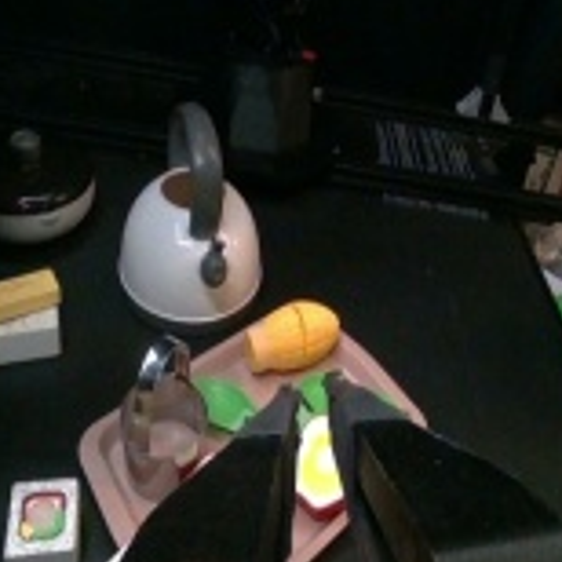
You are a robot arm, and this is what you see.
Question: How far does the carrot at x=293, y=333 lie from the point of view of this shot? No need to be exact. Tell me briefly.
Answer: Relative to the camera, the carrot at x=293, y=333 sits at a depth of 50 cm.

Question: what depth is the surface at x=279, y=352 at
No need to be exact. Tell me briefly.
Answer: The range from the camera to the surface at x=279, y=352 is 50 cm.

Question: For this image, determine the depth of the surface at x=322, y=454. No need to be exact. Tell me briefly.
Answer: The depth of the surface at x=322, y=454 is 43 cm.

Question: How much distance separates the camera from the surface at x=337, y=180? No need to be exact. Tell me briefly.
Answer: From where the picture was taken, the surface at x=337, y=180 is about 75 cm away.

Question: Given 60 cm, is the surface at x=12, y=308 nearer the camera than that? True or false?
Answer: True

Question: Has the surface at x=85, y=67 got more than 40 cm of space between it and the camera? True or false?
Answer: True

